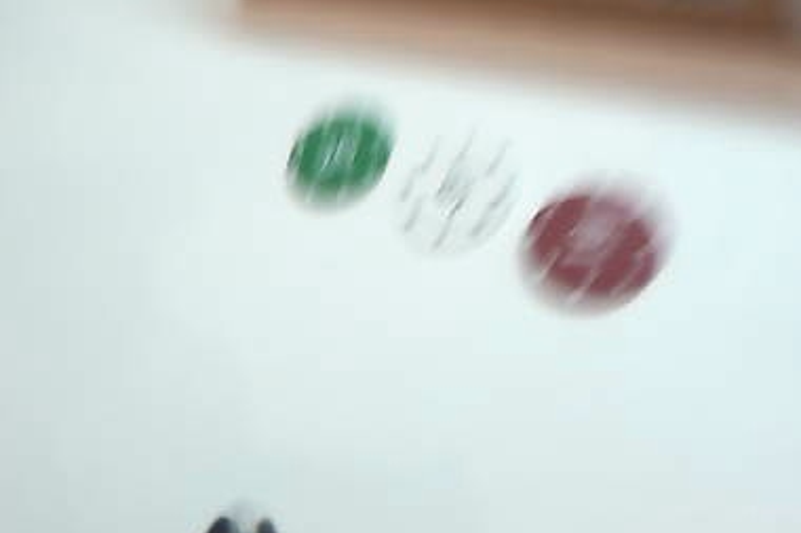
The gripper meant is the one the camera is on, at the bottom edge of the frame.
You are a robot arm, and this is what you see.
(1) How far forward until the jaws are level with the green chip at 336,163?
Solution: Around 0.224 m forward.
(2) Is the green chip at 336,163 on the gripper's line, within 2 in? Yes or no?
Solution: no
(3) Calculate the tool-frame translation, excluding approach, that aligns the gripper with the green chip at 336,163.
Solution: It's 0.006 m right and 0.100 m down.
